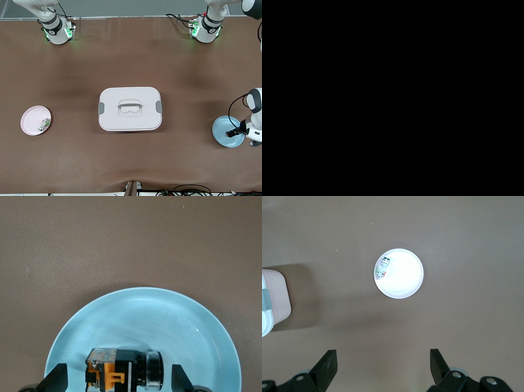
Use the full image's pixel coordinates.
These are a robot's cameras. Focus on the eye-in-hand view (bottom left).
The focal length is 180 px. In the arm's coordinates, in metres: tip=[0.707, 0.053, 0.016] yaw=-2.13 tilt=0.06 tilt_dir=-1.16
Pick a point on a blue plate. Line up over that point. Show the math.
Blue plate: at (183, 328)
Spot straight below the gripper: (119, 374)
Offset right in the picture ≈ 0.064 m
Offset up in the picture ≈ 0.040 m
Picture right, in the arm's axes = (cos(yaw), sin(yaw)) = (cos(-2.13), sin(-2.13)) = (-0.531, -0.848)
Picture up, in the arm's axes = (-sin(yaw), cos(yaw)) = (0.848, -0.531)
Move = offset right × picture right + offset up × picture up = 0.064 × (-0.531, -0.848) + 0.040 × (0.848, -0.531) = (0.000, -0.076) m
Target = tip + move = (0.707, 0.053) + (0.000, -0.076) = (0.707, -0.023) m
Length of the move = √(0.000² + (-0.076)²) = 0.076 m
Already lined up (within 0.02 m)? 0.076 ≥ 0.02, so no
